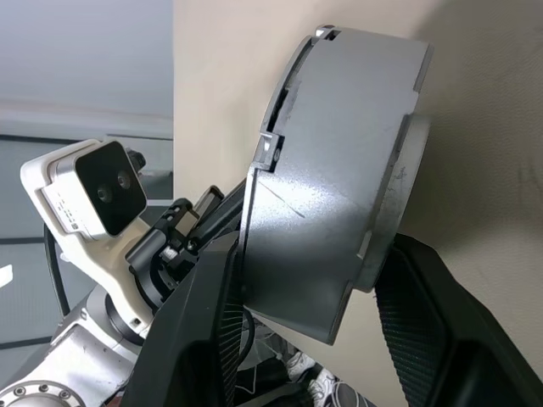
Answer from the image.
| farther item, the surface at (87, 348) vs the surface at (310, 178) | the surface at (87, 348) |
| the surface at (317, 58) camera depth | 3.0 inches |
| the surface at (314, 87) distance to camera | 3.0 inches |
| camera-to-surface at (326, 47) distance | 3.1 inches |
